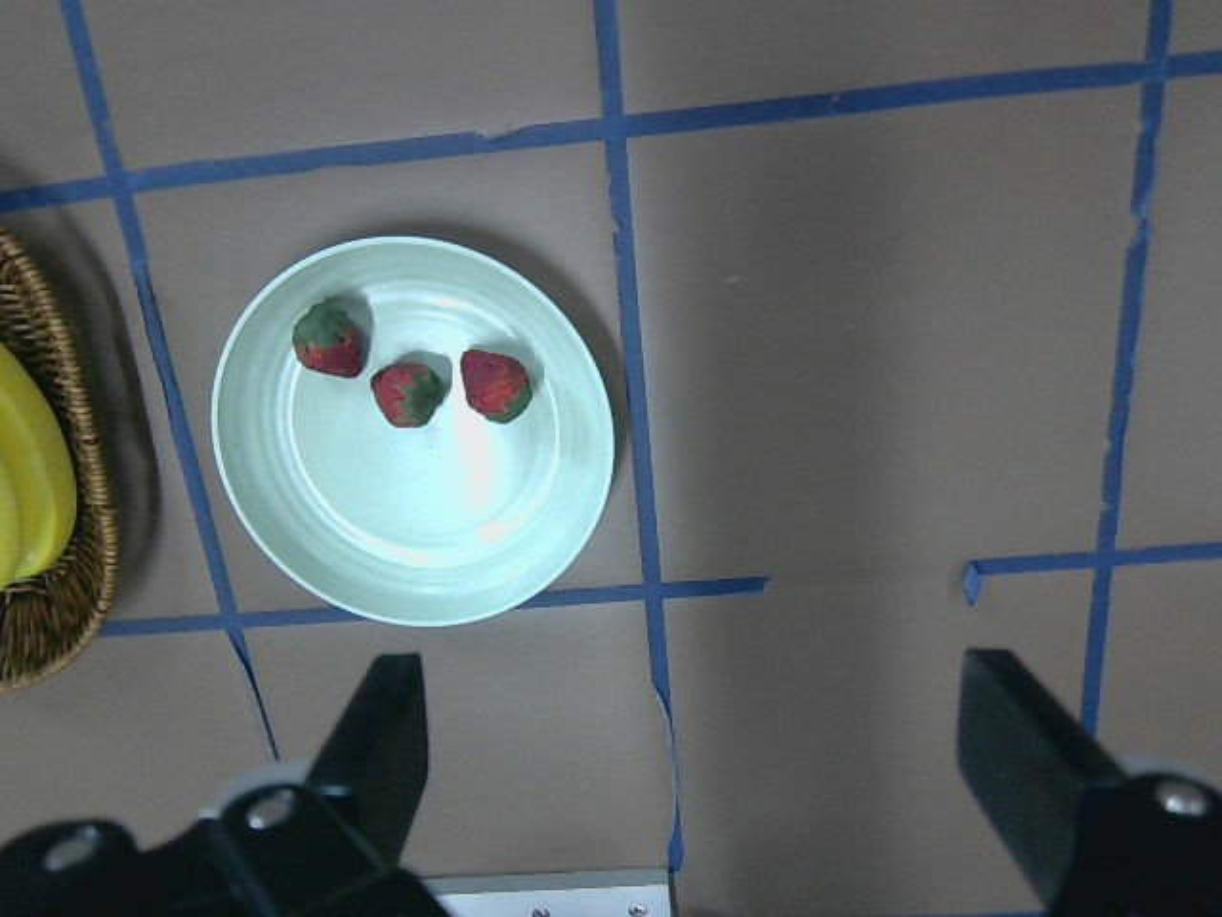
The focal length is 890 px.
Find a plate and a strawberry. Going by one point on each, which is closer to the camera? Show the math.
Plate: pixel (440, 524), depth ≈ 46.7 cm
Strawberry: pixel (493, 377), depth ≈ 41.7 cm
Compare the depths: 41.7 < 46.7
Closer: strawberry
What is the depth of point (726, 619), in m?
0.488
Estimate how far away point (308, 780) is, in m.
0.109
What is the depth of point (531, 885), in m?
0.553
